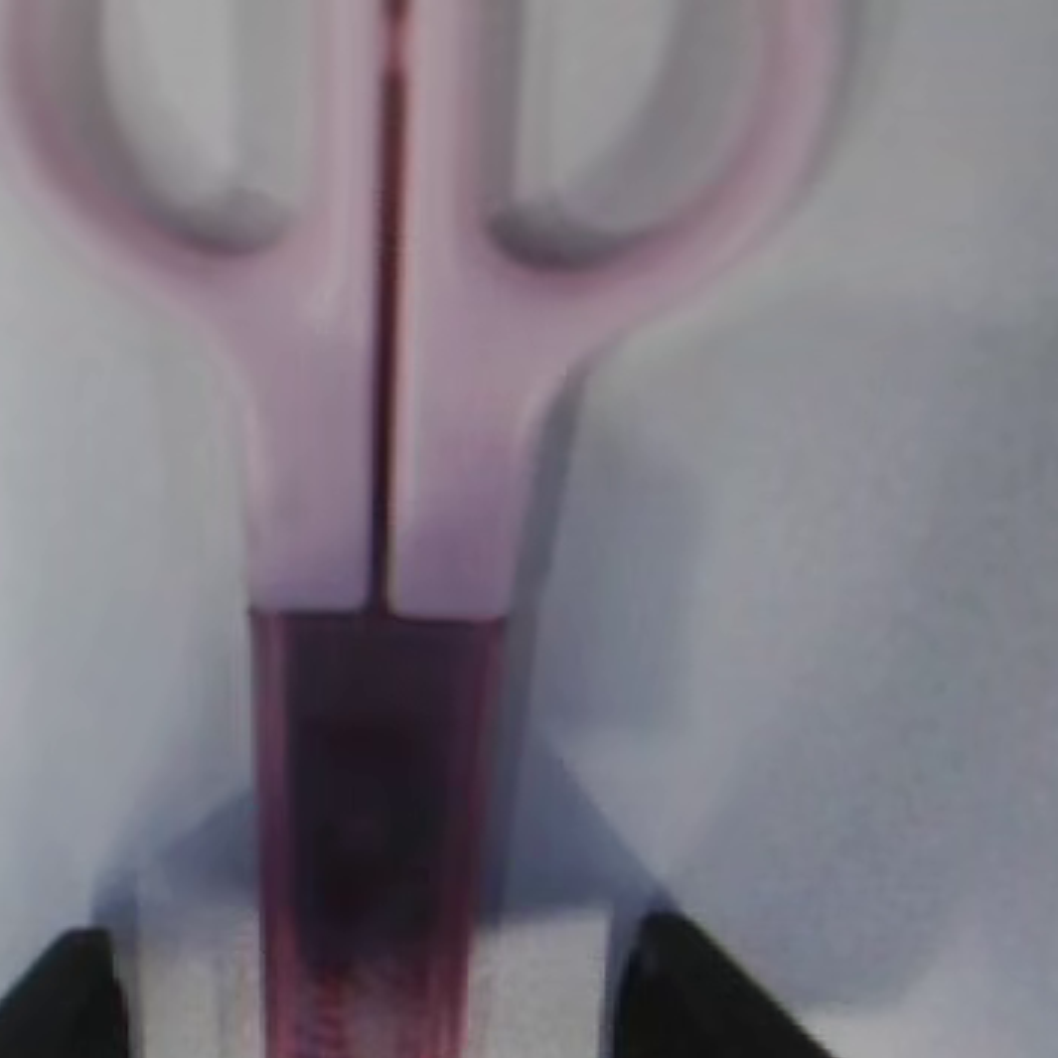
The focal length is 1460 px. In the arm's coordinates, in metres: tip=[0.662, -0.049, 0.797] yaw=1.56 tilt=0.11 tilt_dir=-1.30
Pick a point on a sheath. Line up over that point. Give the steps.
Sheath: at (374, 898)
Spot straight below the gripper: (364, 966)
Error right in the picture ≈ 0.002 m
Error up in the picture ≈ 0.010 m
Picture right, in the arm's axes = (cos(yaw), sin(yaw)) = (cos(1.56), sin(1.56)) = (0.011, 1.000)
Picture up, in the arm's axes = (-sin(yaw), cos(yaw)) = (-1.000, 0.011)
Move = error right × picture right + error up × picture up = 0.002 × (0.011, 1.000) + 0.010 × (-1.000, 0.011) = (-0.010, 0.002) m
Target = tip + move = (0.662, -0.049) + (-0.010, 0.002) = (0.652, -0.047) m
Length of the move = √((-0.010)² + 0.002²) = 0.010 m
Lined up to begin with (within 0.02 m)? 0.010 < 0.02, so yes
